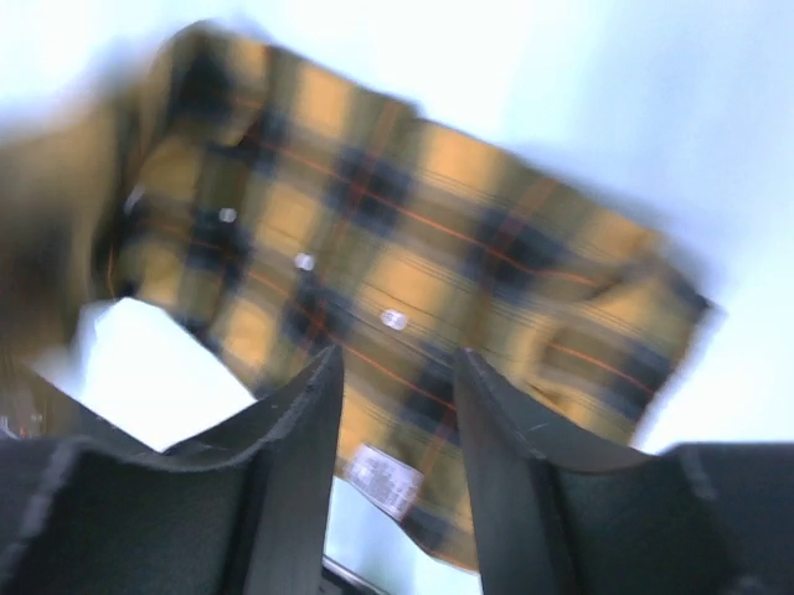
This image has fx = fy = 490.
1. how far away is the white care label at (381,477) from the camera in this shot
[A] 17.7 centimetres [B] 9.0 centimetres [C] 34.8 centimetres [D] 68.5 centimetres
C
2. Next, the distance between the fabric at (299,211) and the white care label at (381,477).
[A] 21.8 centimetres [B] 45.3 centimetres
A
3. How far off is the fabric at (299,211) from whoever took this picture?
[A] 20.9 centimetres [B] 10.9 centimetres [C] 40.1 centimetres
C
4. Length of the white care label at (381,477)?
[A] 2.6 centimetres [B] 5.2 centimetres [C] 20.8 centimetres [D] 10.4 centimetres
B
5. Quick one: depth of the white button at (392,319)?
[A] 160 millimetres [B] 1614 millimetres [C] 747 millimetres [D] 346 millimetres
D
